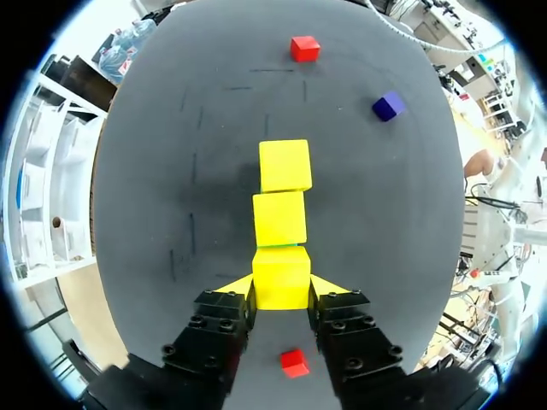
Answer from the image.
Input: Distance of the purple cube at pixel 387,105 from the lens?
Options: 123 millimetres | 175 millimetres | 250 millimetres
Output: 175 millimetres
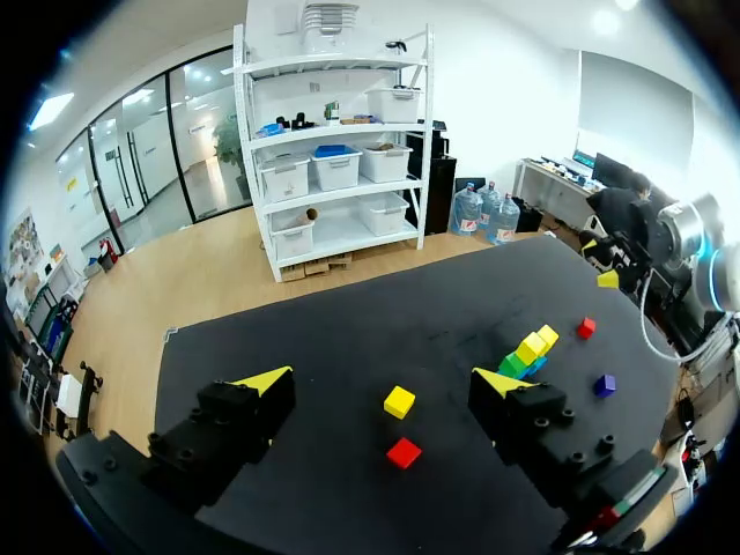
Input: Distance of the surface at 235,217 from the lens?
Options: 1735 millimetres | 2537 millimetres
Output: 2537 millimetres
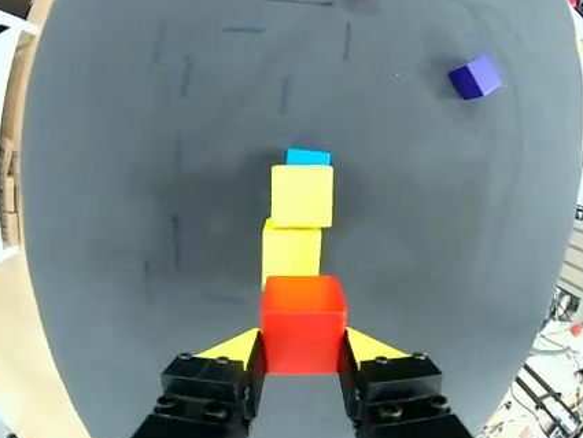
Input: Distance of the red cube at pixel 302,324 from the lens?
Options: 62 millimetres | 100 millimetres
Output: 100 millimetres
